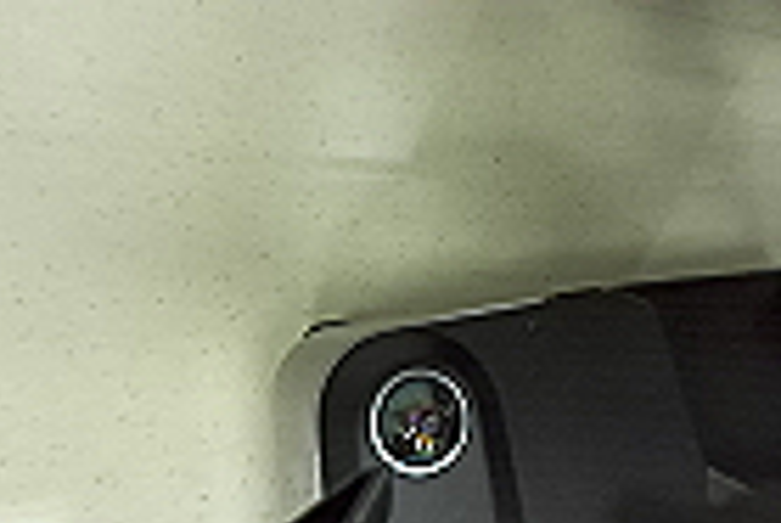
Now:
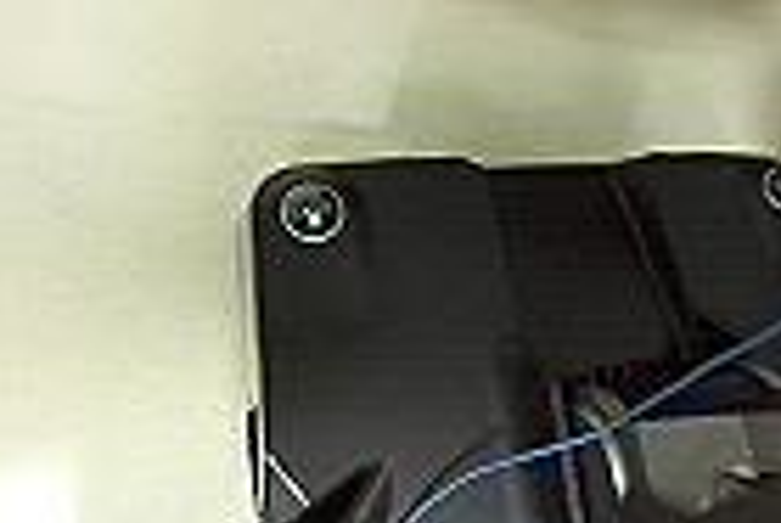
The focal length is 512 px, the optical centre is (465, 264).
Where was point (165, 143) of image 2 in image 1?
[167, 227]
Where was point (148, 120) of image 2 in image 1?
[145, 197]
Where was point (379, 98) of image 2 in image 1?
[438, 158]
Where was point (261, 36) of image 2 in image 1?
[290, 81]
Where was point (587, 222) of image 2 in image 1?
[779, 367]
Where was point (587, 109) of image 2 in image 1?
[683, 164]
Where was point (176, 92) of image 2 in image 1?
[182, 158]
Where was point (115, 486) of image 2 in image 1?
out of view
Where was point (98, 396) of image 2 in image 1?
out of view
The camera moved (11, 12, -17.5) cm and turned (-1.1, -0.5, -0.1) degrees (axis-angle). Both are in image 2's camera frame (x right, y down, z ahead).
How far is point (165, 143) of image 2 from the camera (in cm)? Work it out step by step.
Same point in image 1: (167, 227)
Lens distortion: small
With the camera's turn undone = (167, 227) rotated by (1.1, 0.5, 0.1) degrees = (173, 217)
Parallax in y = 217 - 143 = 74 px
Pixels from centre = 217 - 264 = -47 px
Depth = (focal length * move down - pixels from centre * move ahead) / parallax = (512 * 12 - (-47) * (-17.5)) / 74 = (6144 - 822.5) / 74 = 5321.5 / 74 = 71.9 cm
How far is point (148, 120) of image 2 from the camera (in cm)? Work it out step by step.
Same point in image 1: (145, 197)
Lens distortion: small
With the camera's turn undone = (145, 197) rotated by (1.1, 0.5, 0.1) degrees = (150, 187)
Parallax in y = 187 - 120 = 67 px
Pixels from centre = 187 - 264 = -77 px
Depth = (focal length * move down - pixels from centre * move ahead) / parallax = (512 * 12 - (-77) * (-17.5)) / 67 = (6144 - 1347.5) / 67 = 4796.5 / 67 = 71.6 cm
